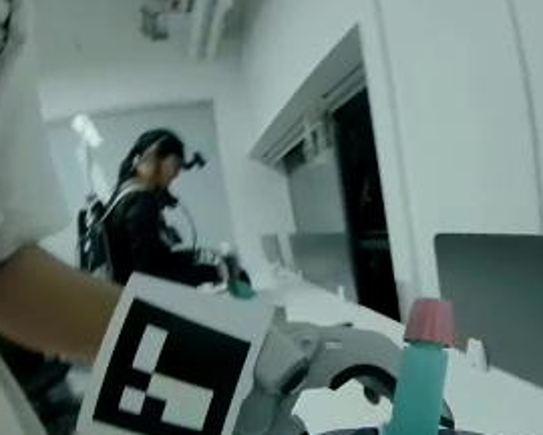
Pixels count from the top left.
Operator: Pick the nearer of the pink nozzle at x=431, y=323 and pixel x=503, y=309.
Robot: The pink nozzle at x=431, y=323.
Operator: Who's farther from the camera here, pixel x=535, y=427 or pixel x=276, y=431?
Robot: Pixel x=535, y=427.
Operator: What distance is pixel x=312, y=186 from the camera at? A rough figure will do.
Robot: 230 centimetres.
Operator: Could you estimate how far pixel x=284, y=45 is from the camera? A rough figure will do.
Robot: 175 centimetres.
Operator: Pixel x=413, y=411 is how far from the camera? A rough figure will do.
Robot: 8 centimetres.
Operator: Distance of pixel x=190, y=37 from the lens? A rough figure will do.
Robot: 251 centimetres.
